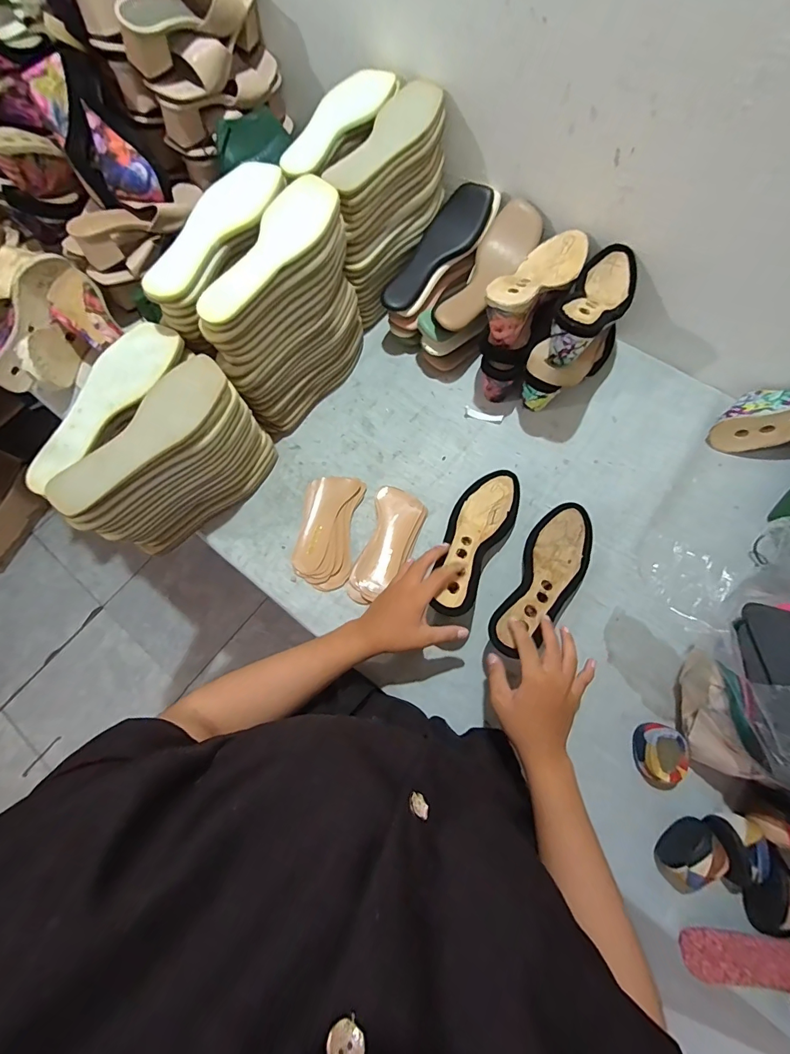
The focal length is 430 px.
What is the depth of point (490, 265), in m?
0.62
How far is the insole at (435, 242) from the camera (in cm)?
68.5
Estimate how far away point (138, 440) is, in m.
0.49
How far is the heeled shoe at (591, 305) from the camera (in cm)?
57.3
